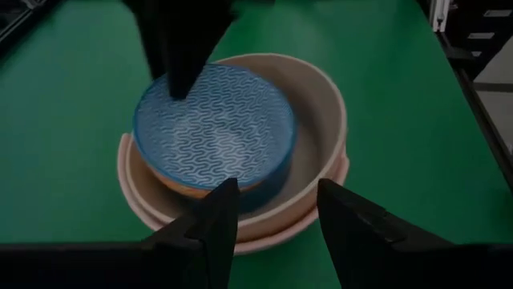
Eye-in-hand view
Give the distance from the end effector fingertips to the blue bowl near (x=215, y=132). Use a full sentence.
Answer: Right now, the blue bowl near (x=215, y=132) is 9.4 centimeters from the gripper tips.
